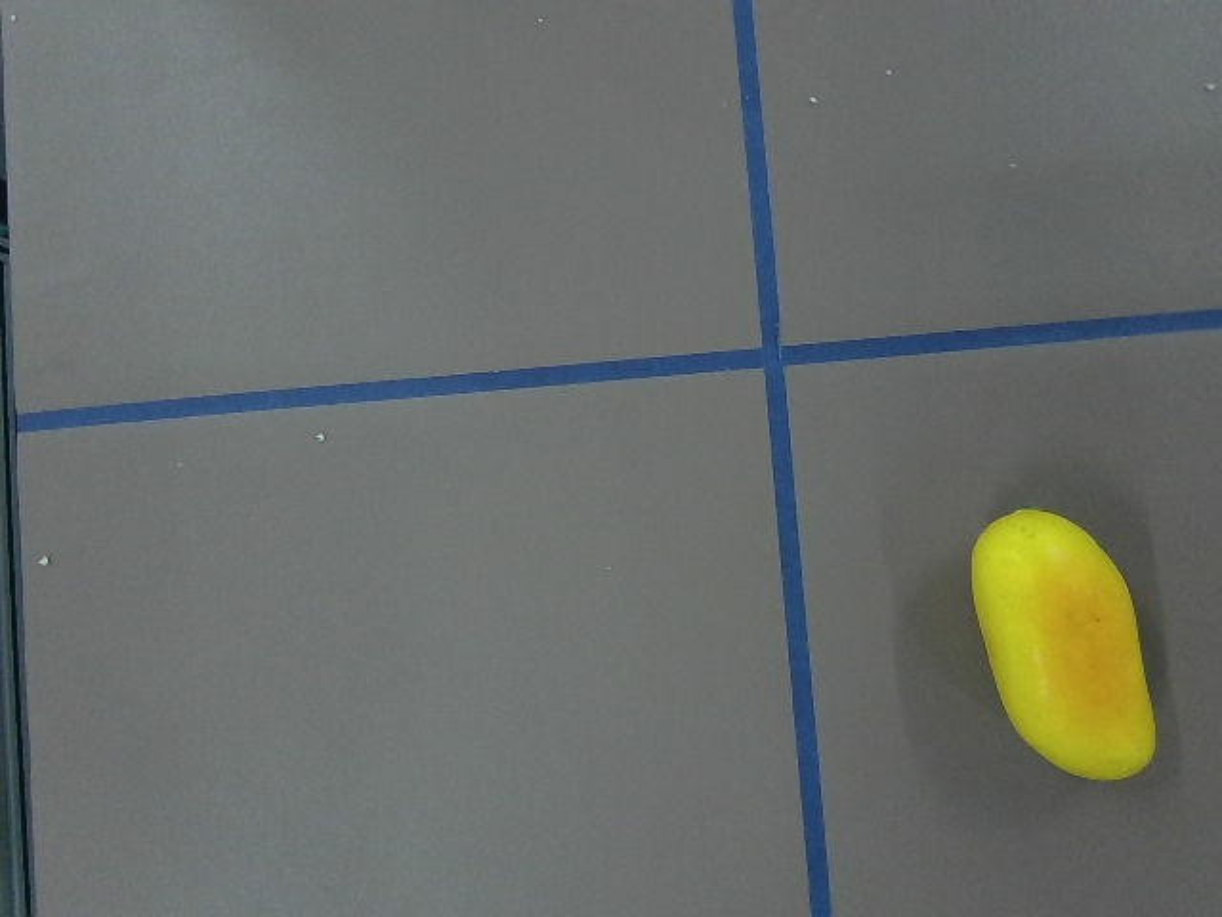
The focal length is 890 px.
- What would a ruler say the mango is, lengthwise in m? No need to be exact. Return JSON.
- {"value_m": 0.11}
- Along the viewing direction, how far away is the mango in m? No need to be exact. Return JSON.
- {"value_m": 0.36}
